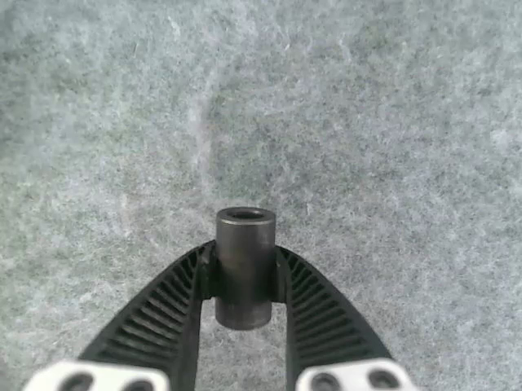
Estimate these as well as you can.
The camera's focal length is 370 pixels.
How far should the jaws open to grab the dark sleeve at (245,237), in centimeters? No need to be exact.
roughly 2 cm

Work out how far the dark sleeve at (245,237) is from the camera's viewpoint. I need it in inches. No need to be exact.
About 5 in from the camera.

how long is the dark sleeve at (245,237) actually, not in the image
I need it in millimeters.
close to 41 mm

